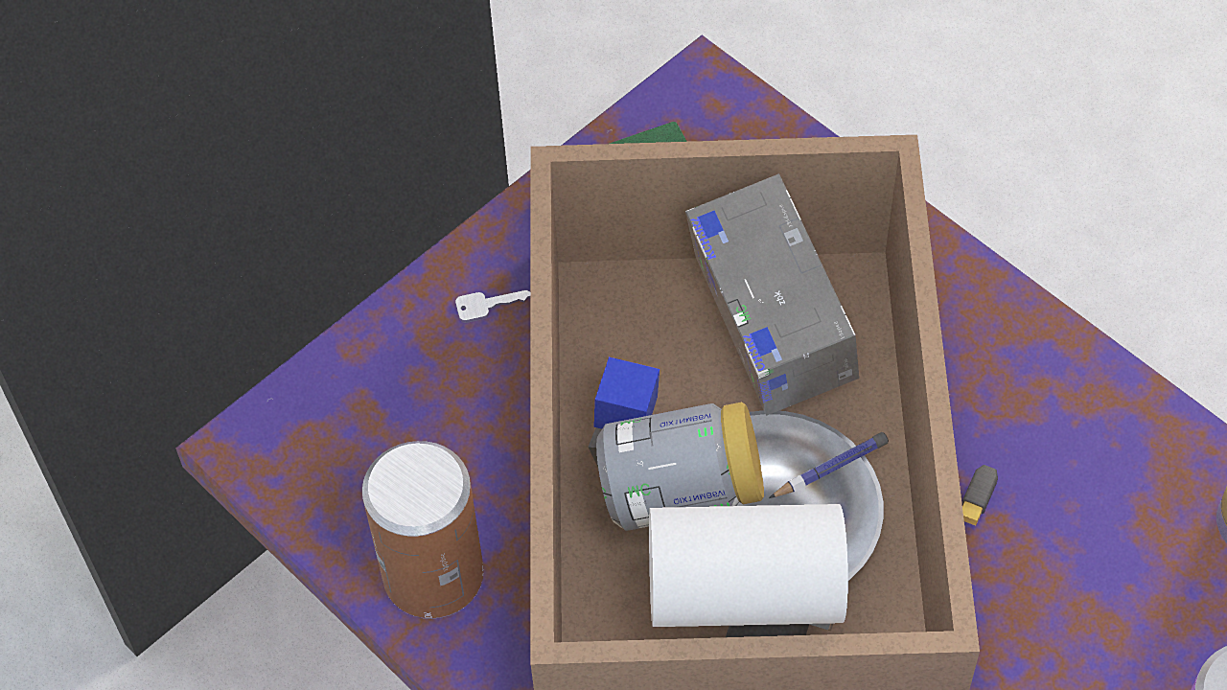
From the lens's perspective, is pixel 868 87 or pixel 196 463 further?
pixel 868 87

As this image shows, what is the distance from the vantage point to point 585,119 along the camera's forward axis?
8.497 ft

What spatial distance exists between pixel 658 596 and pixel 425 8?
788 millimetres

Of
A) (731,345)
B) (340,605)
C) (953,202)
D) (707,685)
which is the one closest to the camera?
(707,685)

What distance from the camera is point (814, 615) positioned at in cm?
128.3

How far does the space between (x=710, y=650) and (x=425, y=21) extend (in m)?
0.801

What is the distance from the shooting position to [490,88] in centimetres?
205.9

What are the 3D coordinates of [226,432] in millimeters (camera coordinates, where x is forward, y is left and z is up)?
(1521, 264, -60)

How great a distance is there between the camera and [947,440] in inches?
53.78

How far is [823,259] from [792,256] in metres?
0.153

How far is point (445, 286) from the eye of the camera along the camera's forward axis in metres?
1.583

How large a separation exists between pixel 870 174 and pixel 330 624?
0.954 meters

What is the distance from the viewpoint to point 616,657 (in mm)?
1292

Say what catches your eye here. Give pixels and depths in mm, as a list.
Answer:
- mug (748, 565): 1268 mm
- pencil (832, 465): 1441 mm

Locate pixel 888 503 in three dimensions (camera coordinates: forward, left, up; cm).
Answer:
(147.6, -18.2, -10.5)

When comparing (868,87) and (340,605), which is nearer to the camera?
(340,605)

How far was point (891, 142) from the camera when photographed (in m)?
1.492

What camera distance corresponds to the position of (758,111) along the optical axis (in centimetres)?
166.2
